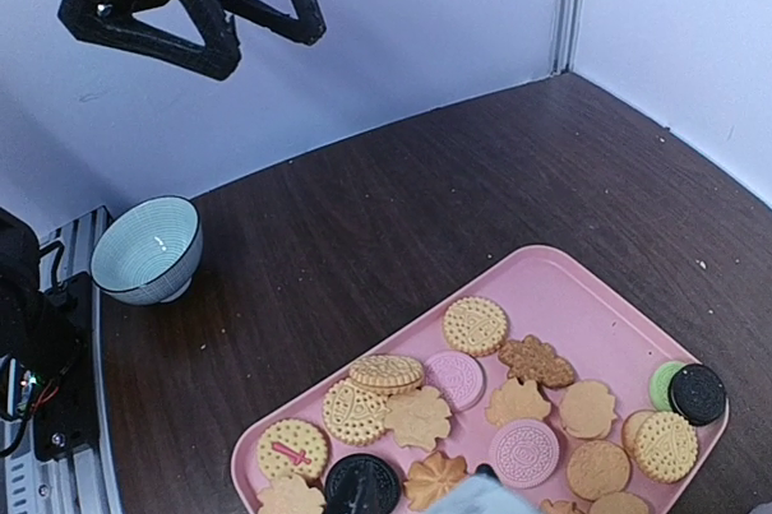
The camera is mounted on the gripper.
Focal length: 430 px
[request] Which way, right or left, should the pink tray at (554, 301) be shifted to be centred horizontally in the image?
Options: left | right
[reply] left
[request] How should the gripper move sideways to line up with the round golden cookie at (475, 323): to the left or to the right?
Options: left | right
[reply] right
